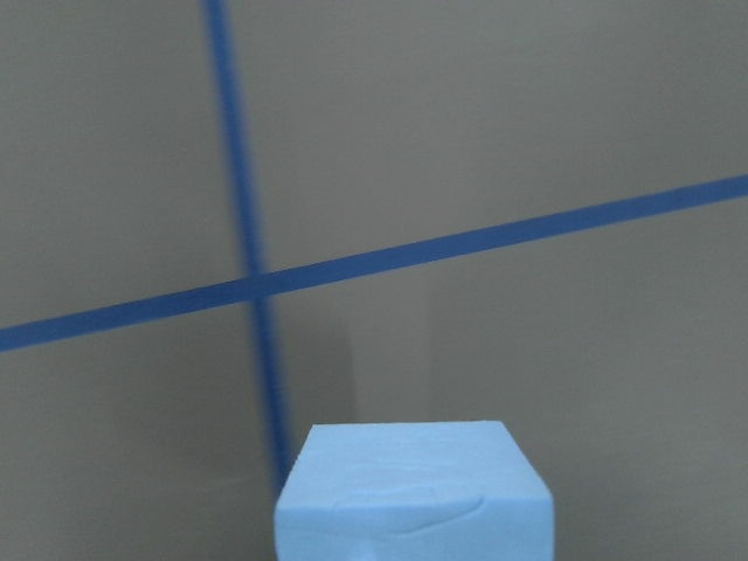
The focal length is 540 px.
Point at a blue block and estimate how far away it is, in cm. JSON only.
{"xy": [399, 491], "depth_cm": 12.9}
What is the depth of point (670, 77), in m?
0.250
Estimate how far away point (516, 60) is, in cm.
24.7
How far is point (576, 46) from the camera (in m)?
0.248
